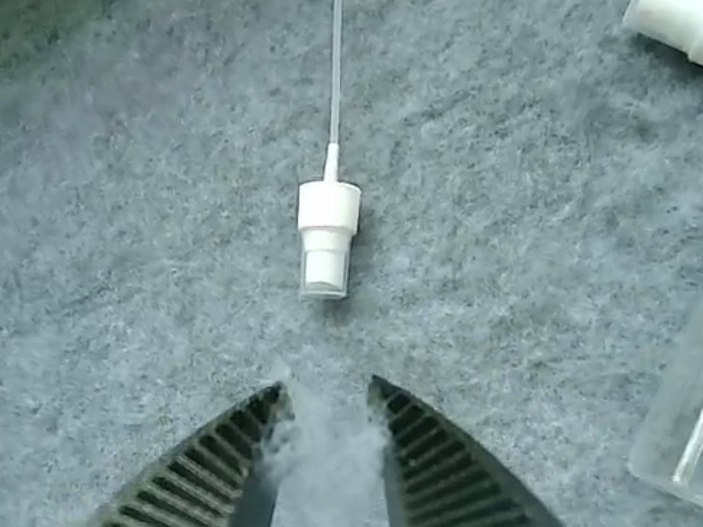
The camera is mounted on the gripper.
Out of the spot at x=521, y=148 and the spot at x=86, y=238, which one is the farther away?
The spot at x=86, y=238 is farther.

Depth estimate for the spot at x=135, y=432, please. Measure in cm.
26.2 cm from the camera.

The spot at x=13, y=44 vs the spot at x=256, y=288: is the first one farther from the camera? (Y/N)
Y

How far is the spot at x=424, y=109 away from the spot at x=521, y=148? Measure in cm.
~4.0 cm

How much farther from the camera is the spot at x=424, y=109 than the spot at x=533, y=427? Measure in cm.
3.7 cm more distance.

